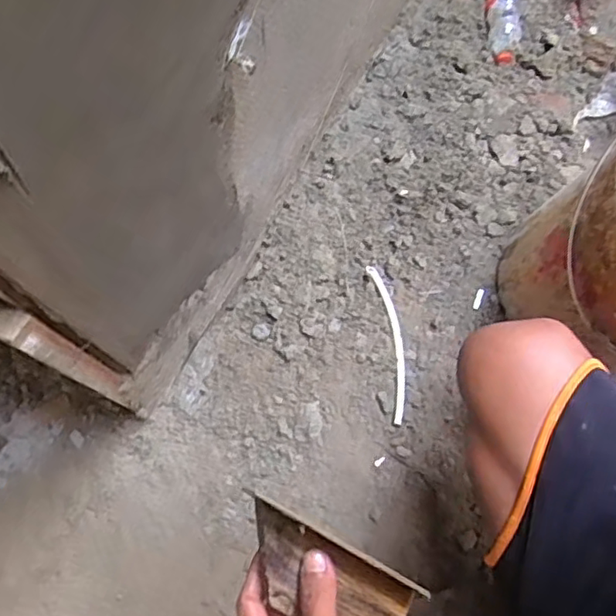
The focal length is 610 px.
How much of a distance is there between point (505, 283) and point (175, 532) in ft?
1.713

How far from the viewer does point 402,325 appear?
0.823 m

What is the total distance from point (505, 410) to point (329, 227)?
1.207 feet

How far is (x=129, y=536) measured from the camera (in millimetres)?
700

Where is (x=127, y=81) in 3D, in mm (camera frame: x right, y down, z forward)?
(-109, -137, 363)

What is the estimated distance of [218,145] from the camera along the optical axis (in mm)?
536

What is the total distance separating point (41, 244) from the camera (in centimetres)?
36.5

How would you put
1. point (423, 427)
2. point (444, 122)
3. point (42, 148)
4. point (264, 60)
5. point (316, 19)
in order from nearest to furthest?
point (42, 148), point (264, 60), point (316, 19), point (423, 427), point (444, 122)

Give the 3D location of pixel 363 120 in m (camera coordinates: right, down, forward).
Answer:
(0.079, -0.268, 0.857)

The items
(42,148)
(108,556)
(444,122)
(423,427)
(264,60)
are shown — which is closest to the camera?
(42,148)

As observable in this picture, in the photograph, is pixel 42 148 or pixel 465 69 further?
pixel 465 69

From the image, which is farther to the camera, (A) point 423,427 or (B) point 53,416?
(A) point 423,427

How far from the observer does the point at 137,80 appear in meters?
0.370

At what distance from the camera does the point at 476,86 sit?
914 millimetres

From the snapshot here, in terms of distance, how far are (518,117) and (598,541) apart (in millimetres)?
651

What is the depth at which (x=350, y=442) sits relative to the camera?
2.528 ft

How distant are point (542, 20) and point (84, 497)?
100.3 centimetres

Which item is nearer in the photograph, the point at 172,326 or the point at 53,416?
the point at 172,326

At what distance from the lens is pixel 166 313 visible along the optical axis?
614mm

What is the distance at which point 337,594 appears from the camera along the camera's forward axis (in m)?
0.445

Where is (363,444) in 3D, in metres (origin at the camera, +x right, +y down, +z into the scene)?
(0.070, 0.171, 0.774)

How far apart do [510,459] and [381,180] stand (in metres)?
0.438

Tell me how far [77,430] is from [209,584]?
23.2cm
